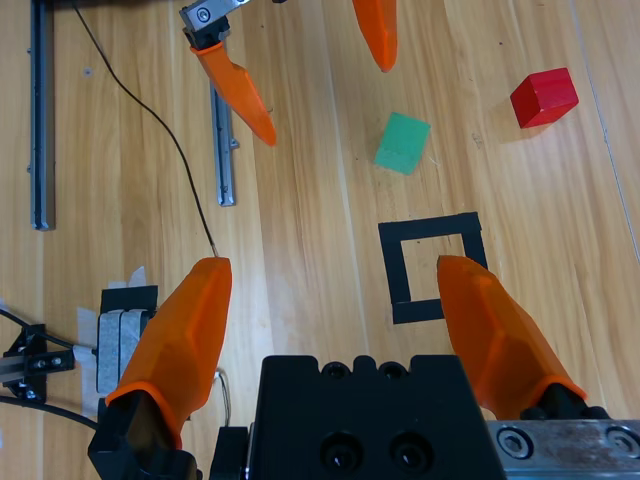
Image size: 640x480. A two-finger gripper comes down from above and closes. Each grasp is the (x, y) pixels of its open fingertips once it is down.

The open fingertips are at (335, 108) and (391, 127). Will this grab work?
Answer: No

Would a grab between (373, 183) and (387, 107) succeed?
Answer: Yes

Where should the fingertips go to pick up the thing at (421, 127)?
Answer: [[370, 139], [427, 159]]

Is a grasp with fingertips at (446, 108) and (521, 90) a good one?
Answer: No

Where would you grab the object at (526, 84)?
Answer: [[523, 75], [551, 134]]

